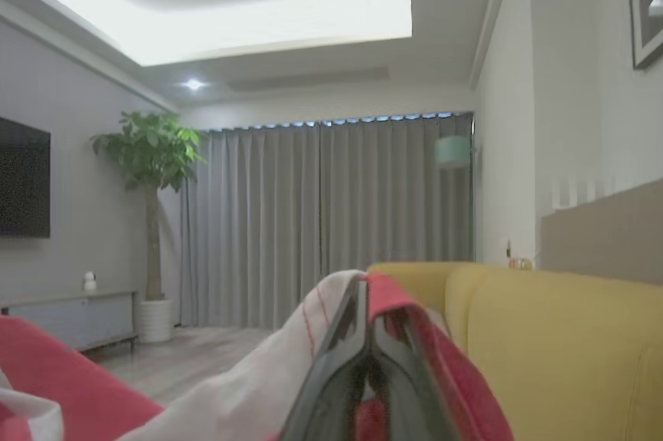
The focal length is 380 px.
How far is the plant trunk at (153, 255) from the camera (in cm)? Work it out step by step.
Real span ≈ 103.5 cm
Endpoints: (152, 184), (154, 300)
Apparent span = sqrt((154 - 152)^2 + (300 - 184)^2) = 116 px
Distance from the camera = focal length * real span / apparent span = 380 * 103.5 / 116 = 339.1 cm
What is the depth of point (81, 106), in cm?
284.4
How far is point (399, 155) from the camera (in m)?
3.768
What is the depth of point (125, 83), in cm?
324.9
